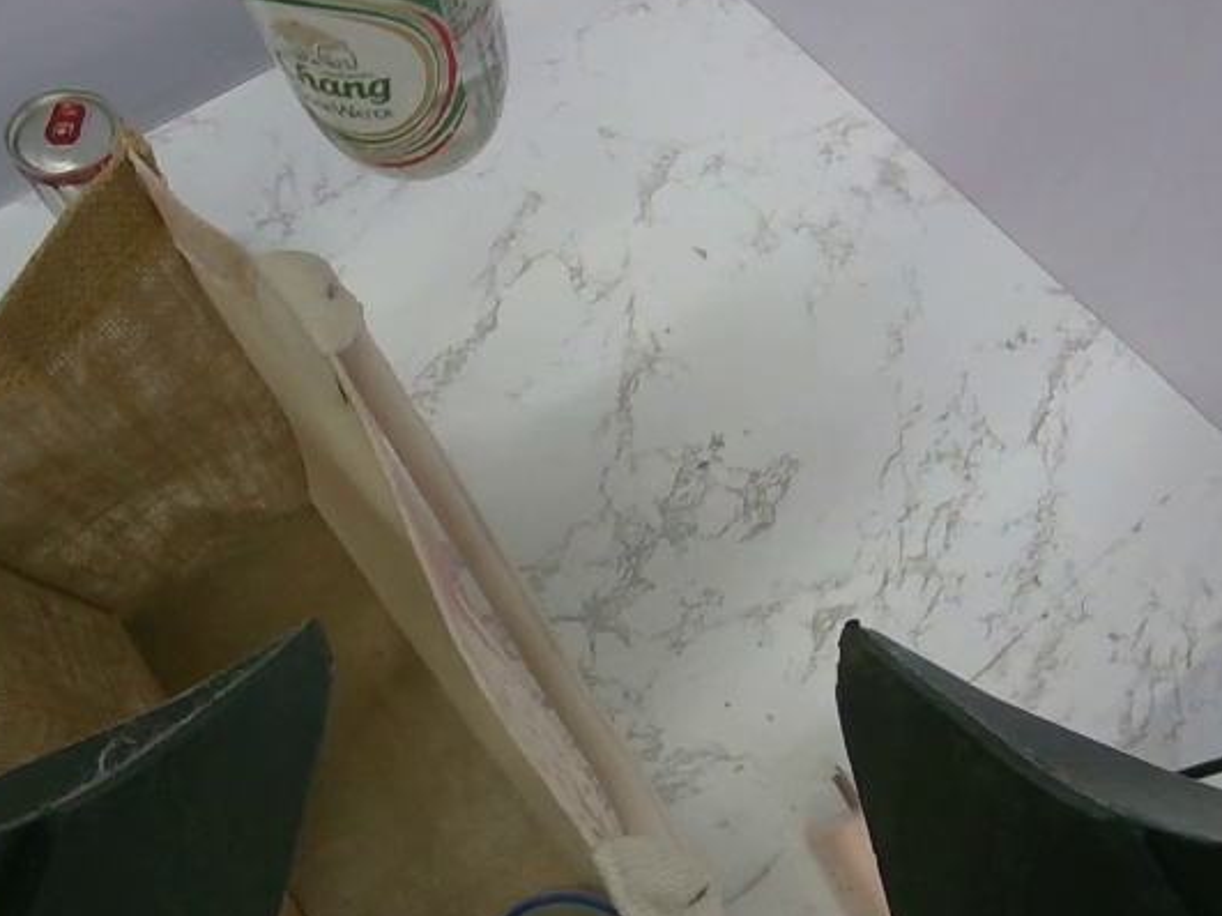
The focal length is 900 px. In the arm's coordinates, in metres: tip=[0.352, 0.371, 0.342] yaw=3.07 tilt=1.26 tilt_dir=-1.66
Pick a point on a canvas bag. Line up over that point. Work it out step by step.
Canvas bag: pixel (173, 459)
Spot straight below the gripper: (554, 815)
Error right in the picture ≈ -0.163 m
Error up in the picture ≈ 0.136 m
Picture right, in the arm's axes = (cos(yaw), sin(yaw)) = (cos(3.07), sin(3.07)) = (-0.997, 0.072)
Picture up, in the arm's axes = (-sin(yaw), cos(yaw)) = (-0.072, -0.997)
Move = error right * picture right + error up * picture up = -0.163 * (-0.997, 0.072) + 0.136 * (-0.072, -0.997) = (0.153, -0.147) m
Goal = tip + move = (0.352, 0.371) + (0.153, -0.147) = (0.505, 0.224) m
Length of the move = sqrt(0.153^2 + (-0.147)^2) = 0.212 m
Already lined up (within 0.02 m)? 0.212 >= 0.02, so no
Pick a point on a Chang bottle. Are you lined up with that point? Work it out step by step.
Chang bottle: pixel (394, 56)
Spot straight below the gripper: (554, 815)
Error right in the picture ≈ -0.046 m
Error up in the picture ≈ 0.159 m
Picture right, in the arm's axes = (cos(yaw), sin(yaw)) = (cos(3.07), sin(3.07)) = (-0.997, 0.072)
Picture up, in the arm's axes = (-sin(yaw), cos(yaw)) = (-0.072, -0.997)
Move = error right * picture right + error up * picture up = -0.046 * (-0.997, 0.072) + 0.159 * (-0.072, -0.997) = (0.034, -0.162) m
Goal = tip + move = (0.352, 0.371) + (0.034, -0.162) = (0.386, 0.209) m
Length of the move = sqrt(0.034^2 + (-0.162)^2) = 0.166 m
Lined up (within 0.02 m)? 0.166 >= 0.02, so no
